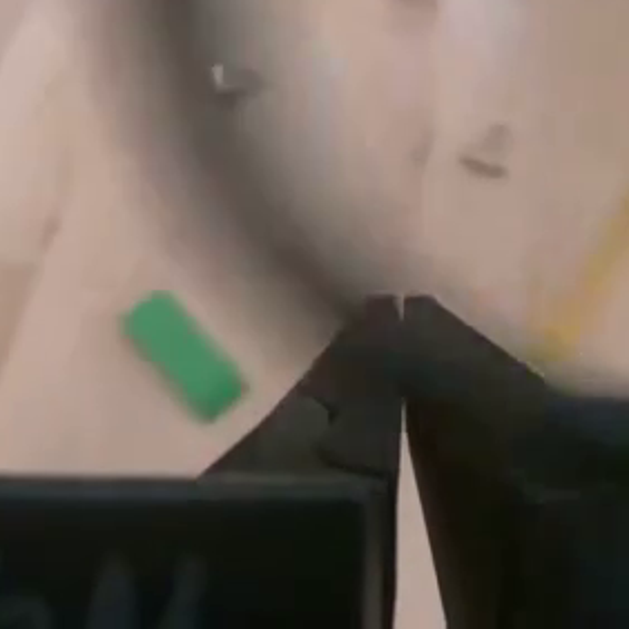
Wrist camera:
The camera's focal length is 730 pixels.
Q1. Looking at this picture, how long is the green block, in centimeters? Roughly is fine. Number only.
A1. 5

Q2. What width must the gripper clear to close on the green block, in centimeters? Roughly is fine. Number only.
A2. 2

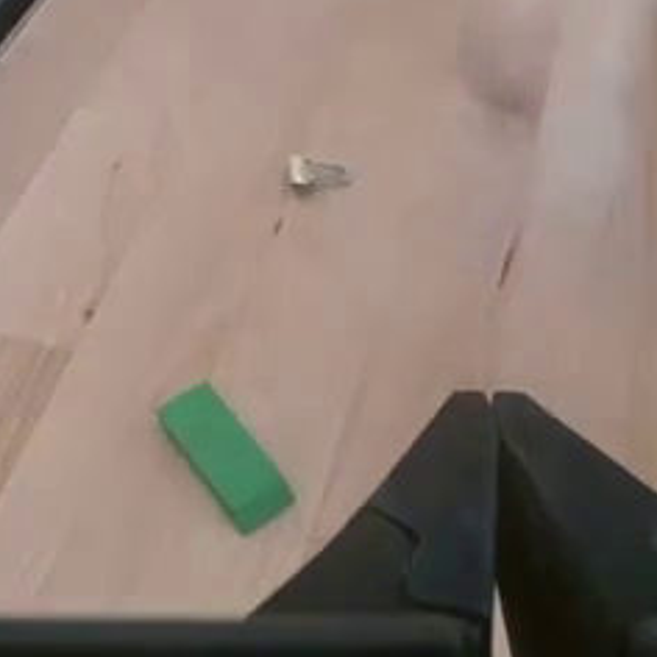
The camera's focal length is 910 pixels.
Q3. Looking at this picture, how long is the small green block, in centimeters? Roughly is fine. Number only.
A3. 5

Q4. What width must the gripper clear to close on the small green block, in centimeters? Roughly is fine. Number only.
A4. 2

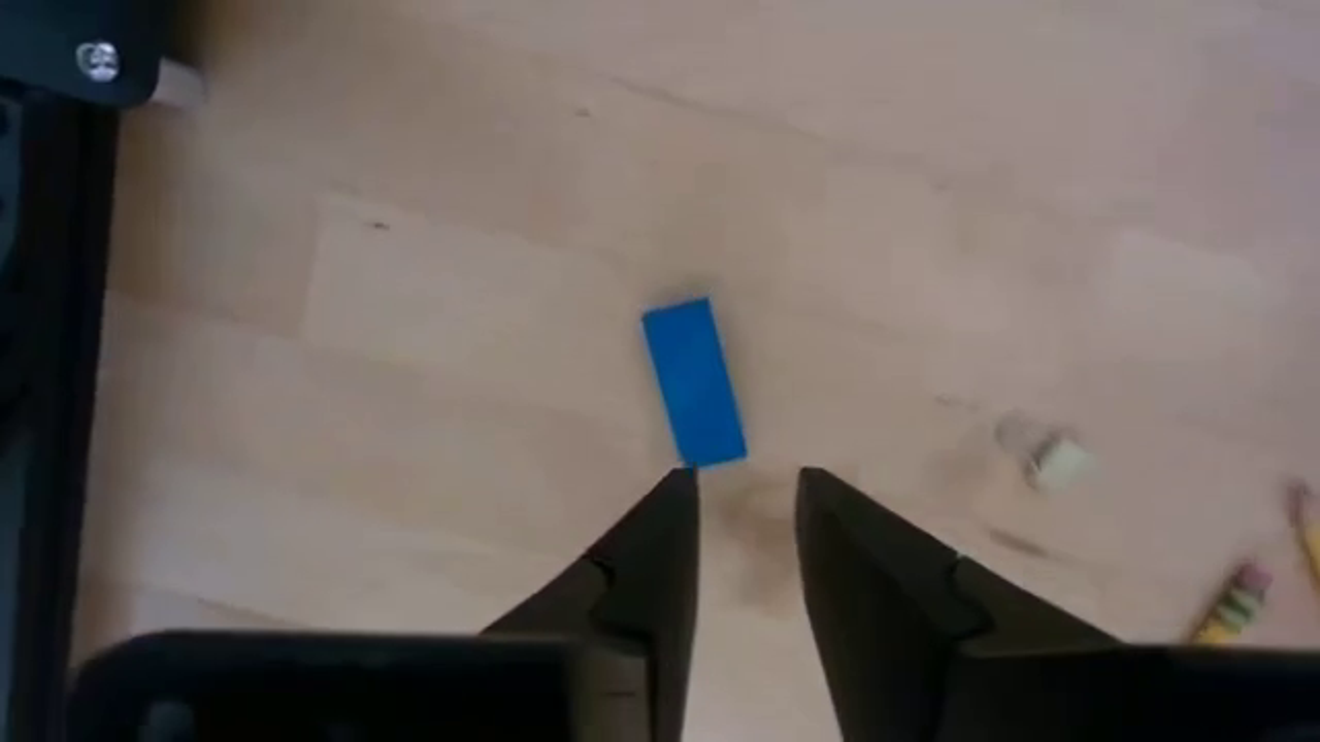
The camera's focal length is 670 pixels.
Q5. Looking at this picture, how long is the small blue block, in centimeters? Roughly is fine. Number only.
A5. 5

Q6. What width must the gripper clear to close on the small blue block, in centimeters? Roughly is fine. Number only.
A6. 2

